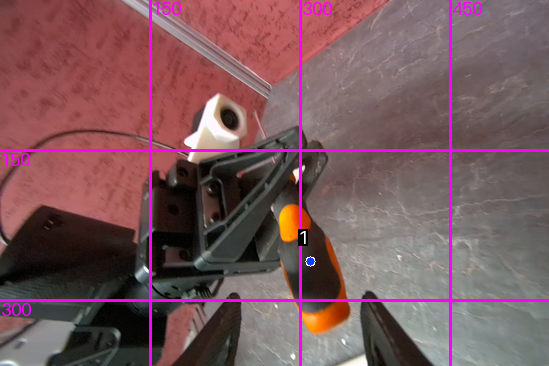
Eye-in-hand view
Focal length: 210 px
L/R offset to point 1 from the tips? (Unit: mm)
7 millimetres right

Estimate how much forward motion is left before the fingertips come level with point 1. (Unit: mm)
6 millimetres

